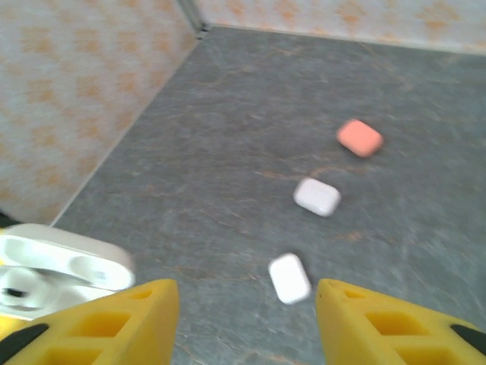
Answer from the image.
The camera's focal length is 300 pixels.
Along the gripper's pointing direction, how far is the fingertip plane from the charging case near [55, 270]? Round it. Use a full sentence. In the gripper's forward direction, the gap from the tips to the charging case near [55, 270] measures 3 cm.
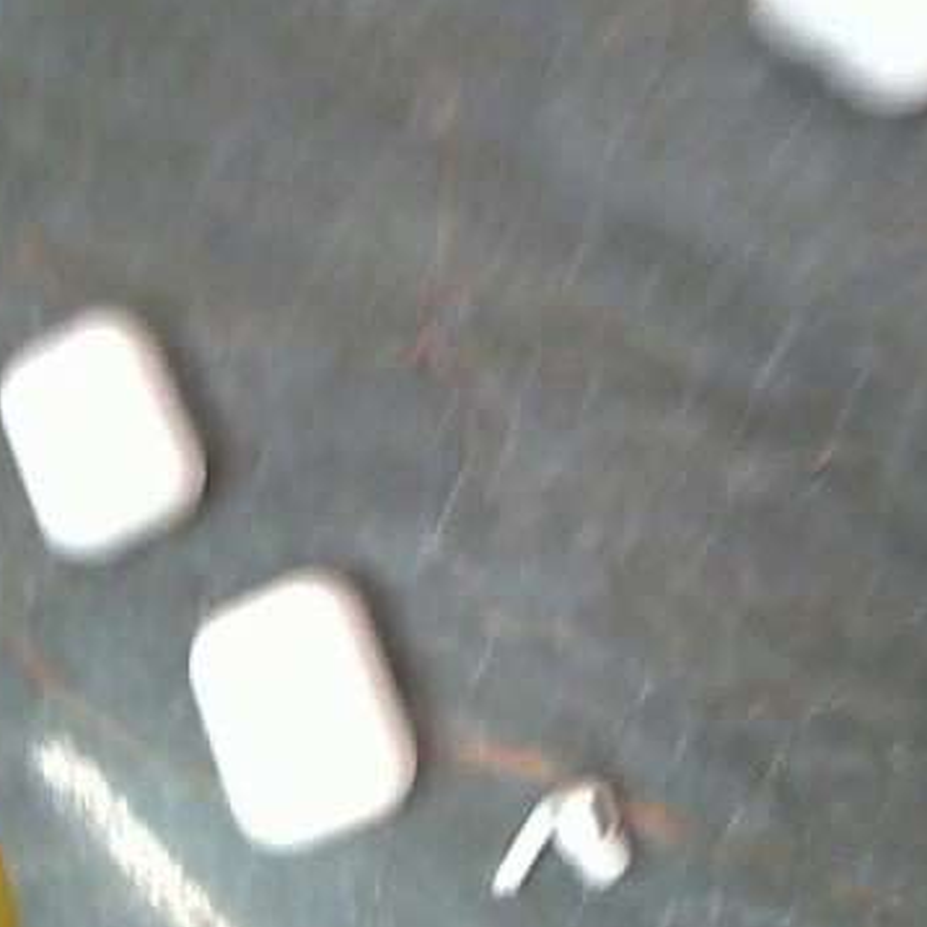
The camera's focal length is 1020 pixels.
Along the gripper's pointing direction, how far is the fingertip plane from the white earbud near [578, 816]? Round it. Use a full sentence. In the gripper's forward direction, the gap from the tips to the white earbud near [578, 816] measures 10 cm.
